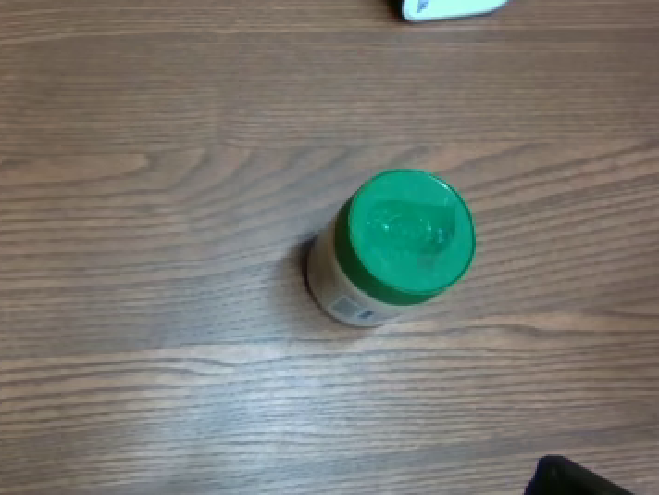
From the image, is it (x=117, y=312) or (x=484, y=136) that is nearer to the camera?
(x=117, y=312)

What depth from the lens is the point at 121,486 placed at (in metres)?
0.303

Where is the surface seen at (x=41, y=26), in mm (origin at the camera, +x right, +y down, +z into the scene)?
(-187, -144, 372)

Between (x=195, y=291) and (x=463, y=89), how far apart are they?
23.9 centimetres

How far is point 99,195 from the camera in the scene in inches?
13.71

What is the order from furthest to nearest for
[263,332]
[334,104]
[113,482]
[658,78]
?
[658,78] > [334,104] > [263,332] > [113,482]

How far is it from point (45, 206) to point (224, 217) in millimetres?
107

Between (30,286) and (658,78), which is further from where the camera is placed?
(658,78)

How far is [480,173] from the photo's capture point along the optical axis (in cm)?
42.4

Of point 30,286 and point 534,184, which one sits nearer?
point 30,286

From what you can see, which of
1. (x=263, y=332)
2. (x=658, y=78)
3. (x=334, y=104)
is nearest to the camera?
(x=263, y=332)

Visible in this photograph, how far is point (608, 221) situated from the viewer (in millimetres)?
439

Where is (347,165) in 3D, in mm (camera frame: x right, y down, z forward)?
(10, -53, 399)

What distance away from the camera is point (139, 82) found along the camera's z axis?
14.90 inches

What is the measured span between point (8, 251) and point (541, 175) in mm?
349

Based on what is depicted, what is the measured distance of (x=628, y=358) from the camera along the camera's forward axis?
1.343 feet

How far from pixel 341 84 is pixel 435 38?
0.085 metres

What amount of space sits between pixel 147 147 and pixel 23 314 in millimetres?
126

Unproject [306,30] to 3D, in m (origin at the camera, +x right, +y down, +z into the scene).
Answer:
(-0.017, -0.150, 0.424)

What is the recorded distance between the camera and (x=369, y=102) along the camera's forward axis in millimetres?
419

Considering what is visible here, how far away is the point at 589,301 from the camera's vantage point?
415mm

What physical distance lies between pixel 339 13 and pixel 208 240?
0.195 metres

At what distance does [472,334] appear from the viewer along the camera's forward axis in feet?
1.266
